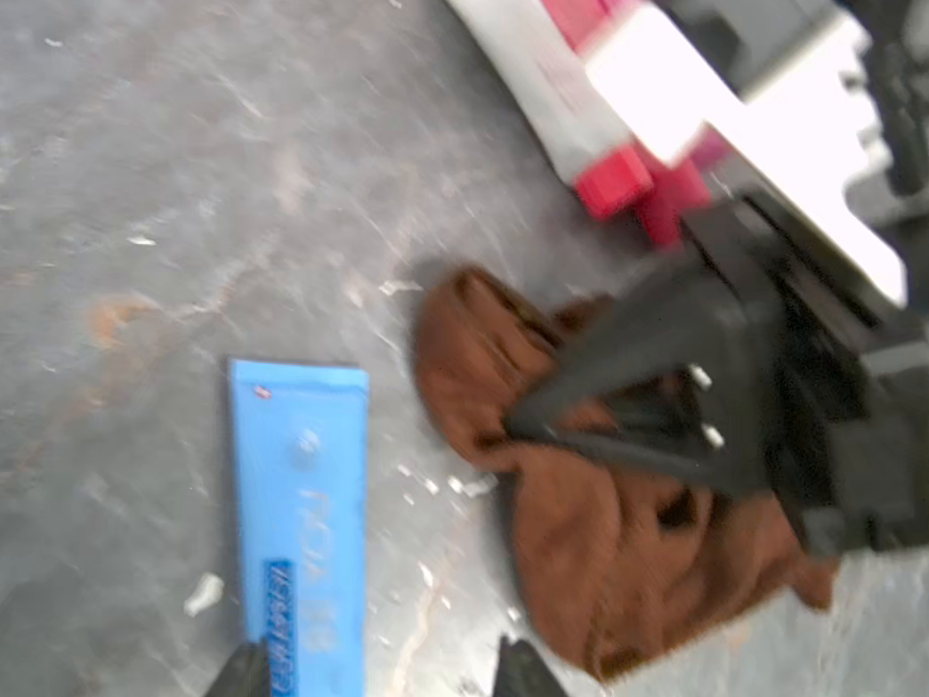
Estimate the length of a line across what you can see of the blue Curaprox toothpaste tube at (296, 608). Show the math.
Real size ~ 3.4 cm
Edge pixels: (245, 608), (364, 608)
Size in the image = 364 - 245 = 119 px
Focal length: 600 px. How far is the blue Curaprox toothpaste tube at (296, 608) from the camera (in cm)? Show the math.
Distance from the camera = focal length * real size / size in the image = 600 * 3.4 / 119 = 17.1 cm
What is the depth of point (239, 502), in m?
0.179
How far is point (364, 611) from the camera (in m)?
0.191
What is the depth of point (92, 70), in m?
0.206
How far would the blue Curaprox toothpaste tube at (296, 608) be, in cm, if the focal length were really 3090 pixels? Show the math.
Distance from the camera = focal length * real size / size in the image = 3090 * 3.4 / 119 = 88.3 cm
